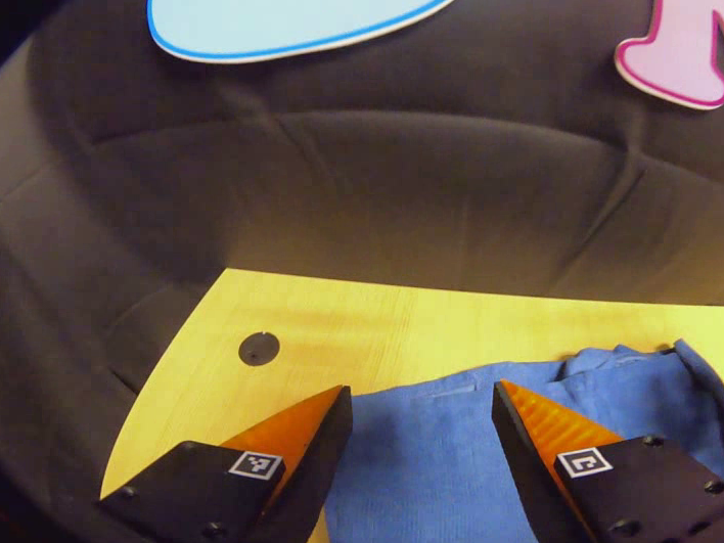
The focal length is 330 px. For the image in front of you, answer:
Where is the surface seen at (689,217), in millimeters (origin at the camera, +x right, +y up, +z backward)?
(346, 71, -213)

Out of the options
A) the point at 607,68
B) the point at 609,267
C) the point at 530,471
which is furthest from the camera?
the point at 609,267

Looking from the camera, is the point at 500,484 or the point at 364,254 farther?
the point at 364,254

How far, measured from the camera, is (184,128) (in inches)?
10.56

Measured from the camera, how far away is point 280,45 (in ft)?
0.621

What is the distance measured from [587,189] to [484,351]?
23.8cm

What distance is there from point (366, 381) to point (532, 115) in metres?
0.346

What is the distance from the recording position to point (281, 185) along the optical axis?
1.028 ft

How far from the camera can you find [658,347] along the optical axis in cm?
30.3

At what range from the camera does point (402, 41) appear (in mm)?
176

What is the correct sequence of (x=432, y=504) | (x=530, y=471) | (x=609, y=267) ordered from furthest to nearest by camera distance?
(x=609, y=267) → (x=432, y=504) → (x=530, y=471)

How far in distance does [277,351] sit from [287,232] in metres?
0.170

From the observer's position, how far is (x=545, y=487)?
0.062 metres

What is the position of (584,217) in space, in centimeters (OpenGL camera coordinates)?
(21.5, 6.3, -26.2)

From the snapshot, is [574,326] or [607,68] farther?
[574,326]

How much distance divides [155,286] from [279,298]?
9.27 inches

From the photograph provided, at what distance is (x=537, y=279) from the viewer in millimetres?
351

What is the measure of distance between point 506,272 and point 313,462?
0.327 metres

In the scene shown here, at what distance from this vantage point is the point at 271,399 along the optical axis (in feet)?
1.146

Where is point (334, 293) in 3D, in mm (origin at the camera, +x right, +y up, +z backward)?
(-38, -35, -451)

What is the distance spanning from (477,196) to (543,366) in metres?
0.222

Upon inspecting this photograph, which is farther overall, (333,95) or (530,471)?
(333,95)

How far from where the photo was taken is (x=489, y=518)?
0.190 m
